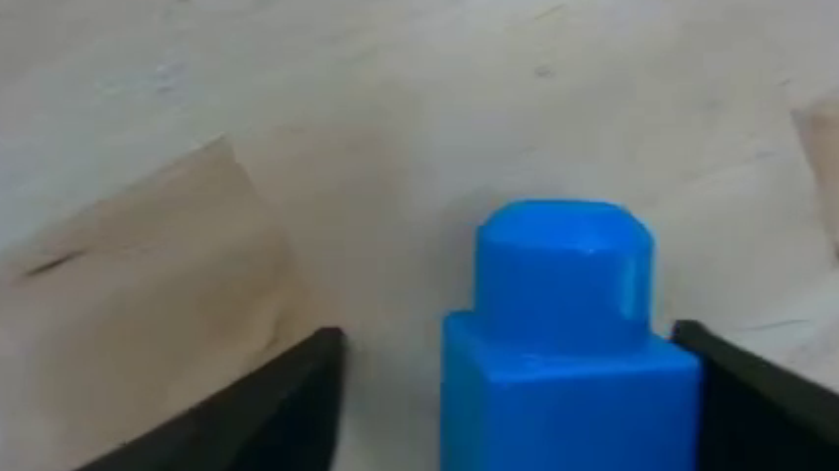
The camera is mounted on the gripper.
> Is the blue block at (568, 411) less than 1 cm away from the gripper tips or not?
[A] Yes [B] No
[B]
